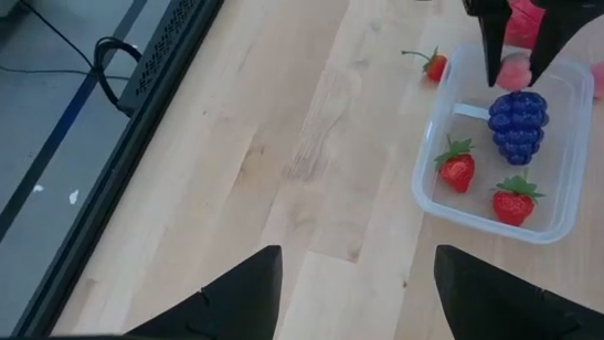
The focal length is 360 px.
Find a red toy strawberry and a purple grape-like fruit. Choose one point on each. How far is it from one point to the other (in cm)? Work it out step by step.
Red toy strawberry: pixel (516, 197), depth ~ 29.8 cm
Purple grape-like fruit: pixel (518, 120), depth ~ 30.4 cm
Gap in the image plane ~ 6.5 cm
Depth gap = 30.4 - 29.8 = 0.6 cm
Distance = sqrt(gap in the image plane**2 + depth gap**2) = sqrt(6.5**2 + 0.6**2) = 6.5 cm
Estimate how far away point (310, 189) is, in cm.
35.2
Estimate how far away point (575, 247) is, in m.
0.30
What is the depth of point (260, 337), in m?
0.08
